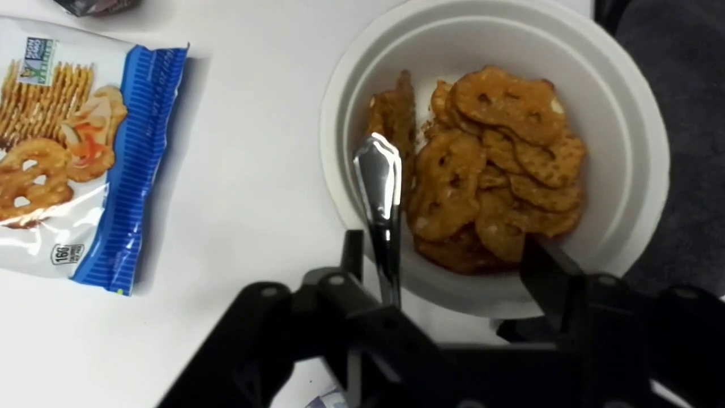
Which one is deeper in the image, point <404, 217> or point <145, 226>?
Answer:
point <145, 226>
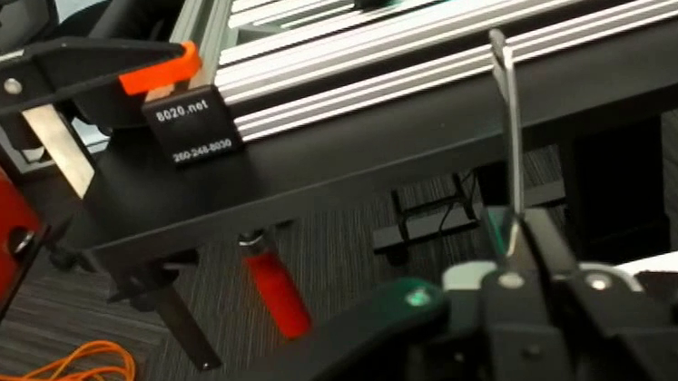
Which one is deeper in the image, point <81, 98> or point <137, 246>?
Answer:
point <81, 98>
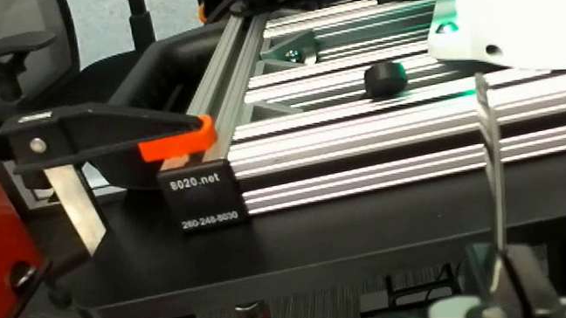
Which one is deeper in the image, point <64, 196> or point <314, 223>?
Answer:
point <64, 196>
